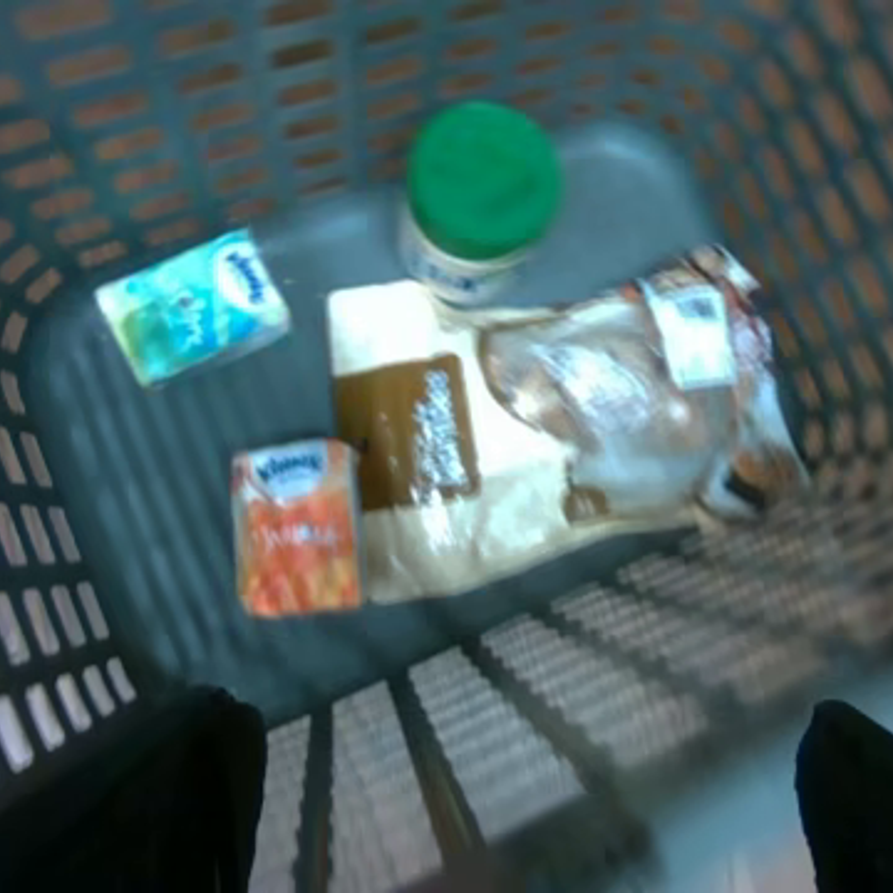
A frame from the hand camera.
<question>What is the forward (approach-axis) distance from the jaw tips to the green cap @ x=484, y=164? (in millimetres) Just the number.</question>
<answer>290</answer>
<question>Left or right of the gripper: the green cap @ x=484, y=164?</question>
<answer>left</answer>
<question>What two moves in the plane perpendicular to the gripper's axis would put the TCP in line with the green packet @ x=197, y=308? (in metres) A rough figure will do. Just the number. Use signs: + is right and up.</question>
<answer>[-0.15, -0.03]</answer>
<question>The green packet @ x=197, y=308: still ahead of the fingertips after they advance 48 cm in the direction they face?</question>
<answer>No</answer>
